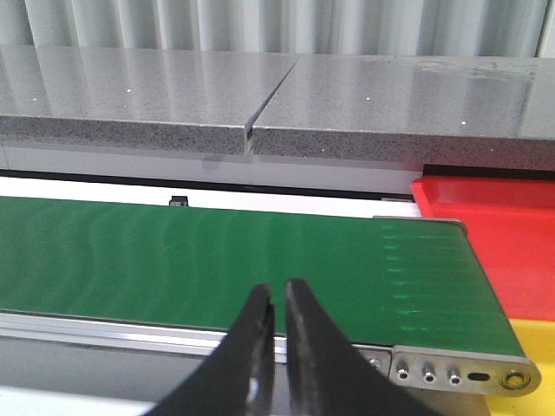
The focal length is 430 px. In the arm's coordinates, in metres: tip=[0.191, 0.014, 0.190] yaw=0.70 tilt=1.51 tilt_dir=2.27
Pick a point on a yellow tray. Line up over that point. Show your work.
Yellow tray: at (536, 334)
Where the gripper would land: below the picture
Gap right in the picture ≈ 0.192 m
Gap up in the picture ≈ 0.158 m
Picture right, in the arm's axes = (cos(yaw), sin(yaw)) = (cos(0.70), sin(0.70)) = (0.765, 0.644)
Picture up, in the arm's axes = (-sin(yaw), cos(yaw)) = (-0.644, 0.765)
Move = gap right × picture right + gap up × picture up = 0.192 × (0.765, 0.644) + 0.158 × (-0.644, 0.765) = (0.045, 0.245) m
Target = tip + move = (0.191, 0.014) + (0.045, 0.245) = (0.236, 0.259) m
Distance to move = √(0.045² + 0.245²) = 0.249 m
Lined up already (within 0.02 m)? 0.249 ≥ 0.02, so no
